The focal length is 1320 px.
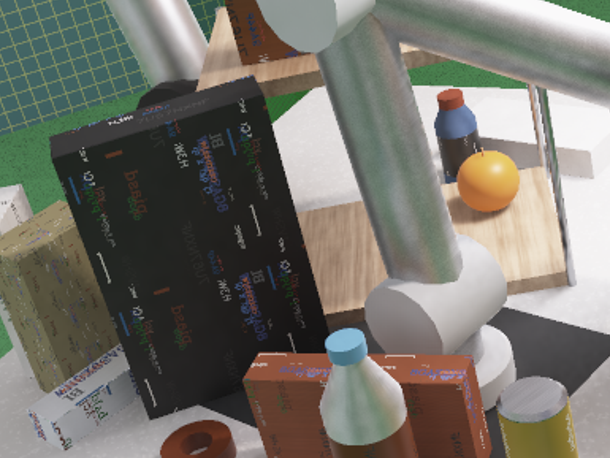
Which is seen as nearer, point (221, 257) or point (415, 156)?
point (415, 156)

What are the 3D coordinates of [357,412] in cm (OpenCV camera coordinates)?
(3.9, 13.8, 98.6)

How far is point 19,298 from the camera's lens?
1294 mm

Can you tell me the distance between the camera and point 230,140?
1175 millimetres

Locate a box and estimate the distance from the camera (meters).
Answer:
(427, 393), 1.067 meters

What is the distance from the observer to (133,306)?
122.8 cm

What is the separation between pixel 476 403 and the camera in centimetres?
108.7

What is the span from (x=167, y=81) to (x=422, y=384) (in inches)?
23.22

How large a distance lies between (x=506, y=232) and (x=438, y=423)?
1.226 ft

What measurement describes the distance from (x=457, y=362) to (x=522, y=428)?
13.6 centimetres

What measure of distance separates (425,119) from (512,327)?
0.514m

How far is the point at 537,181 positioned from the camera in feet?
4.861

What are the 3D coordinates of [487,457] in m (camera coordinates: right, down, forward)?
(0.155, 0.194, 1.113)

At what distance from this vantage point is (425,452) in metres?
1.102

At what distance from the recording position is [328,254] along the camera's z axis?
57.15 inches

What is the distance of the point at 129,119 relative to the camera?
1182 millimetres
